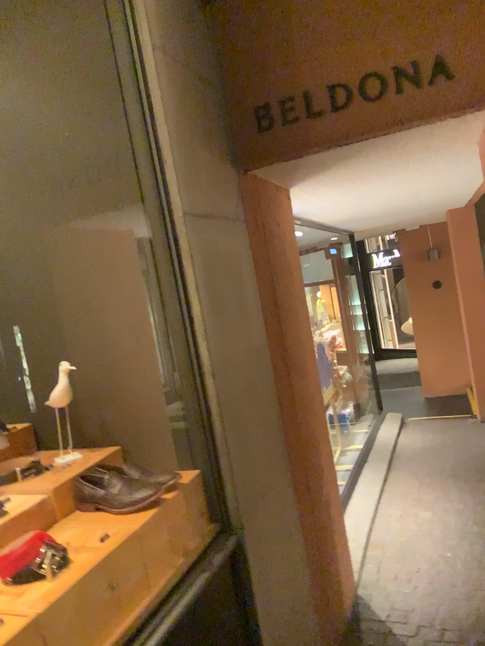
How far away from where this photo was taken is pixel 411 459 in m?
4.98

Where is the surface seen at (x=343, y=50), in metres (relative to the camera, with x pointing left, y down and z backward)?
(-0.36, -0.95, -1.92)

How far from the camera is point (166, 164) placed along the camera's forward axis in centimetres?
162

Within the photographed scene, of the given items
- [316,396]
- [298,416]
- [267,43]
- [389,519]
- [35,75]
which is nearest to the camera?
[35,75]

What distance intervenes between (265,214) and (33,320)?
1.05 metres

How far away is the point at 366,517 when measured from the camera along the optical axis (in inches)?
148

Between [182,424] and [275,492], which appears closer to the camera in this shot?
[182,424]

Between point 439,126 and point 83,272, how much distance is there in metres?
1.38

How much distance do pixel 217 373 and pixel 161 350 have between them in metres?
0.19

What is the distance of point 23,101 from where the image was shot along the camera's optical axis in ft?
5.86

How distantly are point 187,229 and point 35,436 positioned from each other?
91 cm

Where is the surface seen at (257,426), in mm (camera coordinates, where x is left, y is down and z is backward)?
(-60, 406, -1975)

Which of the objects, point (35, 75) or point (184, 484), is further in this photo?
point (35, 75)

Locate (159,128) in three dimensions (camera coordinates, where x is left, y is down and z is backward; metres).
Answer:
(0.25, -0.56, -1.62)

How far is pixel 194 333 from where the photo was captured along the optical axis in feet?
5.51

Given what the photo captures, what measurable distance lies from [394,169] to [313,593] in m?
1.97

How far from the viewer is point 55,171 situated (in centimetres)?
177

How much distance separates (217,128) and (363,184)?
1.23 meters

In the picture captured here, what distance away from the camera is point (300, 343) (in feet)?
8.09

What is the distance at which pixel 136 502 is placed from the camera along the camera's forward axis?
4.82ft

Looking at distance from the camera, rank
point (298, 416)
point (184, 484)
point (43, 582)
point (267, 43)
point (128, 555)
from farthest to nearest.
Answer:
1. point (298, 416)
2. point (267, 43)
3. point (184, 484)
4. point (128, 555)
5. point (43, 582)

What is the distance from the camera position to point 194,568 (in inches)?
59.8

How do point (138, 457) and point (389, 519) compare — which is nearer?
point (138, 457)
